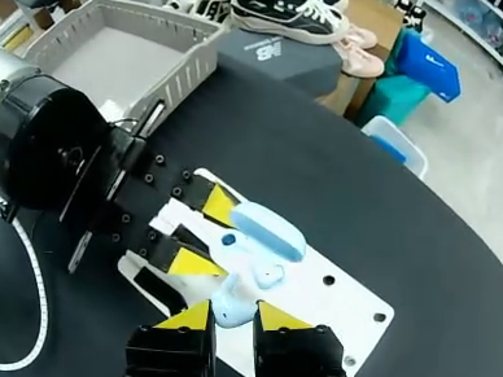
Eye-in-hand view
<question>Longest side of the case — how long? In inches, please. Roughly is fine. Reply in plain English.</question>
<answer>About 2in.</answer>
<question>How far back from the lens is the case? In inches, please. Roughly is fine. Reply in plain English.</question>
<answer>6in or so.</answer>
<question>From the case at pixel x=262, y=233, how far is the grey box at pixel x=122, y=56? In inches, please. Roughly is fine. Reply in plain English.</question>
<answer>About 18in.</answer>
